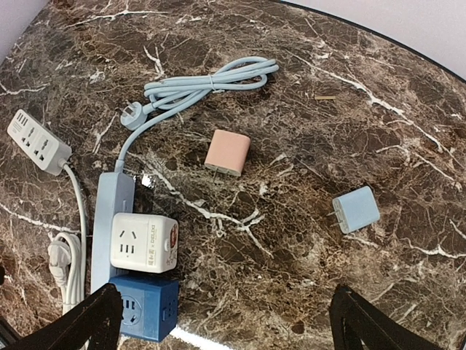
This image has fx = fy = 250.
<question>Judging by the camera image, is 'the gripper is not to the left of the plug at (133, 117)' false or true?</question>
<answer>true</answer>
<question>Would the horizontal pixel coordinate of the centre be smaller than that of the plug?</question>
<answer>no</answer>
